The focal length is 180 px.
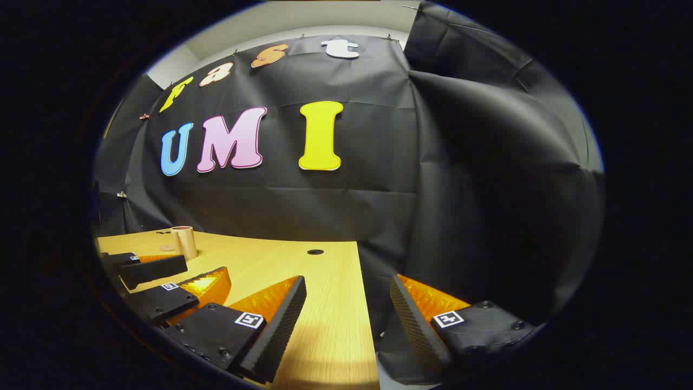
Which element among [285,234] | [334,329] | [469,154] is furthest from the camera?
[285,234]

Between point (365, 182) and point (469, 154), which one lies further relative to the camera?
point (365, 182)

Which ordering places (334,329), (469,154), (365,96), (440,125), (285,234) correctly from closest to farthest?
(334,329) → (469,154) → (440,125) → (365,96) → (285,234)

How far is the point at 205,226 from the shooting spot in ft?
2.178

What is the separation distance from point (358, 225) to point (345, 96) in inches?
22.97

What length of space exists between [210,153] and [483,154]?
1024mm

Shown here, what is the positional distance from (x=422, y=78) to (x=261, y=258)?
3.045ft

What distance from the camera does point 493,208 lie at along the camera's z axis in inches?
14.08

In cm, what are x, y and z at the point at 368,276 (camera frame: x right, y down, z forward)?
(9.5, 38.3, 69.2)

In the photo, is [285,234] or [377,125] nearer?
[377,125]

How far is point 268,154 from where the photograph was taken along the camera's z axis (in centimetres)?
60.7

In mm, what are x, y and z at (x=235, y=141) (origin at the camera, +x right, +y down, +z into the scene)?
(-475, -281, 587)

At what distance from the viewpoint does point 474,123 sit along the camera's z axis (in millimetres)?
351

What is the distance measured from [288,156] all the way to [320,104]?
0.857 feet

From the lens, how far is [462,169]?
44.1 cm

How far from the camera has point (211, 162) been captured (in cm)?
58.6

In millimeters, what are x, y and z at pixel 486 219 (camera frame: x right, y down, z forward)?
(404, 66, 381)

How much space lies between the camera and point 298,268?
40.4 cm

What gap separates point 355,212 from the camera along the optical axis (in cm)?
65.5

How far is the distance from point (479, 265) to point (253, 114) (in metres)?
1.061

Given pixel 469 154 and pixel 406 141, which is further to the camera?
pixel 406 141

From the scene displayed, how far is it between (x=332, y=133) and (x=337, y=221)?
380mm

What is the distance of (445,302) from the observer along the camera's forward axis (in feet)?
0.264
